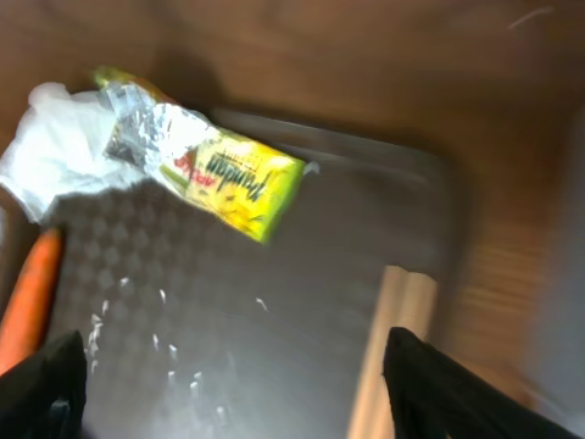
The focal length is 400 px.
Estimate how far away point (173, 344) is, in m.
0.27
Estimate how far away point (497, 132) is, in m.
0.23
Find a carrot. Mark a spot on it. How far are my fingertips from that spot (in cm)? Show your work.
Where the fingertips would meet: at (237, 363), depth ≈ 9.5 cm
Carrot: at (18, 334), depth ≈ 27.5 cm
Forward = object depth - fingertip depth = 27.5 - 9.5 = 18.0 cm
Right of the fingertips ≈ -15.4 cm
Down from the fingertips ≈ 4.7 cm
Total distance = √(forward² + right² + down²) = √(18.0² + (-15.4)² + 4.7²) = 24.2 cm
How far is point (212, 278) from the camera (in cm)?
26.2
